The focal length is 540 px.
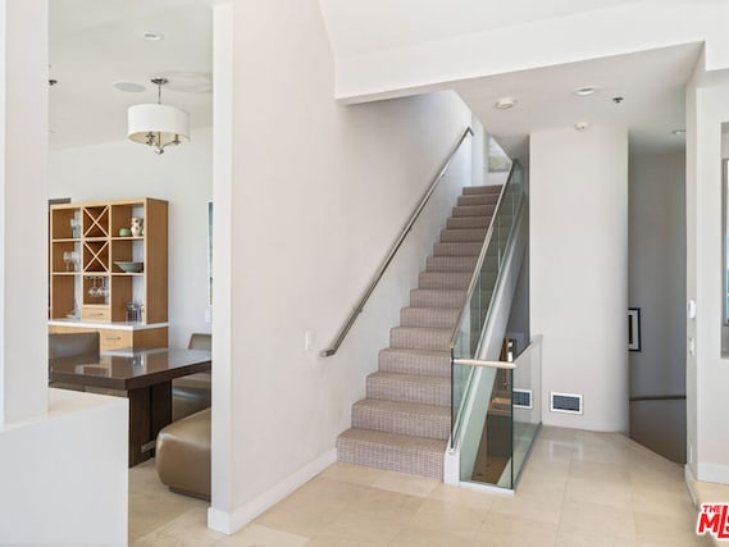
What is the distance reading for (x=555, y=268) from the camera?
515 centimetres

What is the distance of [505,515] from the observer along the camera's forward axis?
3.21m

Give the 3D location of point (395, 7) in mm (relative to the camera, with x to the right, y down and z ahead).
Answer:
(205, -1787, 3639)

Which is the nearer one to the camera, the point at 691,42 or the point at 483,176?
the point at 691,42

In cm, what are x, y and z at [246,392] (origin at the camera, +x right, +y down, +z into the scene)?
(-67, 67, 304)

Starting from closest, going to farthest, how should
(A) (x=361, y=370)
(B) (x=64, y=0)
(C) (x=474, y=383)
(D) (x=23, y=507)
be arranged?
(D) (x=23, y=507)
(B) (x=64, y=0)
(C) (x=474, y=383)
(A) (x=361, y=370)

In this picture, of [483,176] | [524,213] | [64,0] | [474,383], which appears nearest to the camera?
[64,0]

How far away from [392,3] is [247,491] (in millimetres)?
3213

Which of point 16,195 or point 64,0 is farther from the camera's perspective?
point 64,0

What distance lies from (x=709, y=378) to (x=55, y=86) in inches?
214

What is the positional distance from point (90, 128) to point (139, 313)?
2137mm

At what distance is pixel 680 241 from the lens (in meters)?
6.35

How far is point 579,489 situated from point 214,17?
144 inches

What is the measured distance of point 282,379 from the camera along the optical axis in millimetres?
3404

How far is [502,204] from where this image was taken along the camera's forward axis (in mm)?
5426

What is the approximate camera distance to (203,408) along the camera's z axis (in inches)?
186

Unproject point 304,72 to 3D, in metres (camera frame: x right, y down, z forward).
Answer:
(-0.41, -1.35, 3.64)

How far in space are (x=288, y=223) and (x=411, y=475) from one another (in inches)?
76.8

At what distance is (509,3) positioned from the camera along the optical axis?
11.2ft

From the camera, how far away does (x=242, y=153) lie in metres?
2.99

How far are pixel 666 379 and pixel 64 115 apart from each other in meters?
7.25

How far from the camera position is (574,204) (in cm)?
510

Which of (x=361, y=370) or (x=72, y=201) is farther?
(x=72, y=201)
